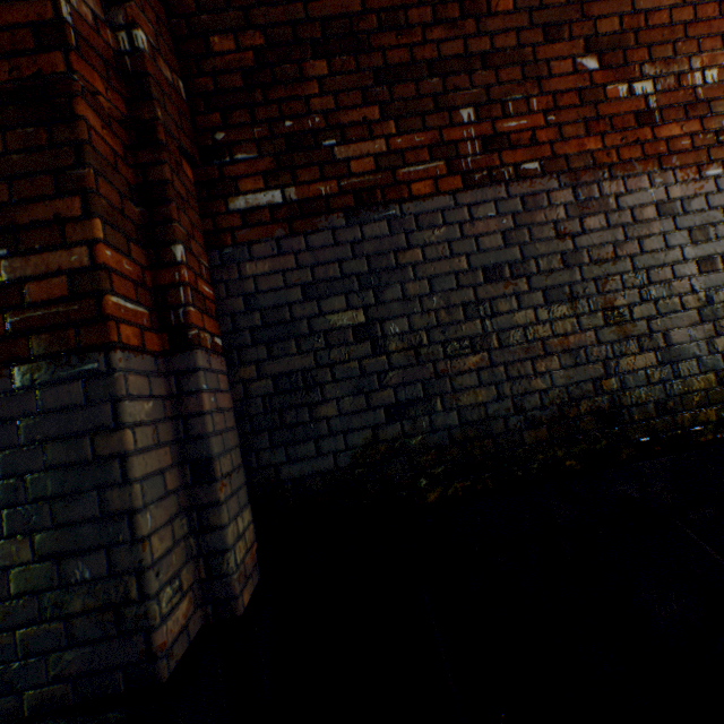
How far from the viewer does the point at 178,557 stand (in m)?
1.36

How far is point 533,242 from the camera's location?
2.06 meters

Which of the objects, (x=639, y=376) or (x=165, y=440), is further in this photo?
(x=639, y=376)

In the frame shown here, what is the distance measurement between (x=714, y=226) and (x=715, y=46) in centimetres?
109

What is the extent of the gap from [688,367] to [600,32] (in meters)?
2.00

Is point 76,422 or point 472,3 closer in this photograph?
point 76,422

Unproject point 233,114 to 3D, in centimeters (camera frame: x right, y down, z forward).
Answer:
(-71, -136, 199)

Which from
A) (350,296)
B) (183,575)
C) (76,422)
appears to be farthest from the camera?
(350,296)

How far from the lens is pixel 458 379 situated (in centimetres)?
198

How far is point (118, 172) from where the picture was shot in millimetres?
1479

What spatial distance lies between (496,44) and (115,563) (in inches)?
120

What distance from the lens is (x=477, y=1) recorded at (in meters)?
2.02

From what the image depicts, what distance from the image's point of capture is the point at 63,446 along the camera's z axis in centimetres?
120

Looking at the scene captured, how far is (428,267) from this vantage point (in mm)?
2023

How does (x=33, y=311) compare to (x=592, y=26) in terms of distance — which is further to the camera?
(x=592, y=26)

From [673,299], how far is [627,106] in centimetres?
117

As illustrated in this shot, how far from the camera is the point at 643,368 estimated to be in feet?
6.68

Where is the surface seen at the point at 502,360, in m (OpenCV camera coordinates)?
(0.78, -0.01, 2.00)

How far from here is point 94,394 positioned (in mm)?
1223

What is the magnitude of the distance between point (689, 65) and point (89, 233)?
331 centimetres

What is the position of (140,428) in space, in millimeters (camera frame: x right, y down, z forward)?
(-783, 234, 1282)

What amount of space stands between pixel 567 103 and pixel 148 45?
2.21 metres

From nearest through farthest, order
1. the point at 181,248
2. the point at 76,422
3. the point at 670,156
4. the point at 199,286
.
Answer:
the point at 76,422
the point at 181,248
the point at 199,286
the point at 670,156
